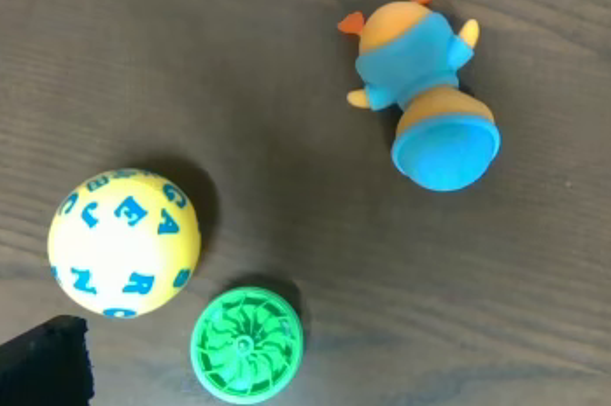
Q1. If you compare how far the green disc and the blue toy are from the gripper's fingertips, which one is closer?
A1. green disc

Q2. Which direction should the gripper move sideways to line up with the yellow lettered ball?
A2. left

